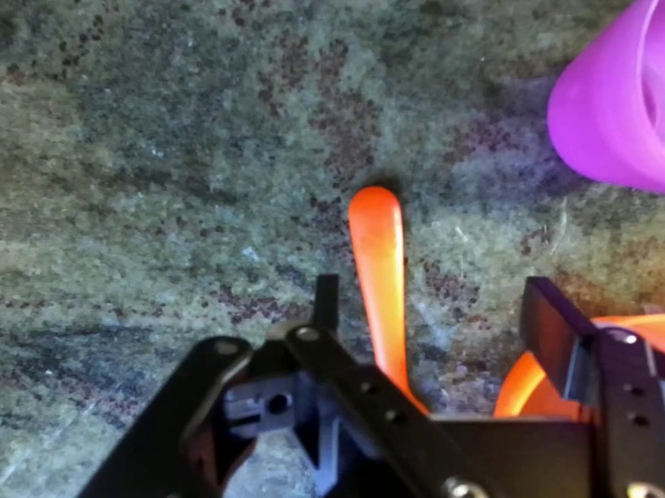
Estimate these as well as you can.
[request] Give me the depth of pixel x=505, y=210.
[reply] Approximately 223 millimetres
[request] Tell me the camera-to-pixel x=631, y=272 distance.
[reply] Approximately 225 millimetres
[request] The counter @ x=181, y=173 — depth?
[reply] Approximately 222 millimetres
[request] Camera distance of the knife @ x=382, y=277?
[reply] Approximately 219 millimetres
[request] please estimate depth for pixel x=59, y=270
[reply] Approximately 226 millimetres
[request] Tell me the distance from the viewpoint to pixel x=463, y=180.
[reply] Approximately 222 millimetres
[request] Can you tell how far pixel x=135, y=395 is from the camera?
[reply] Approximately 231 millimetres
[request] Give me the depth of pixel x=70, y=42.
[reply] Approximately 217 millimetres
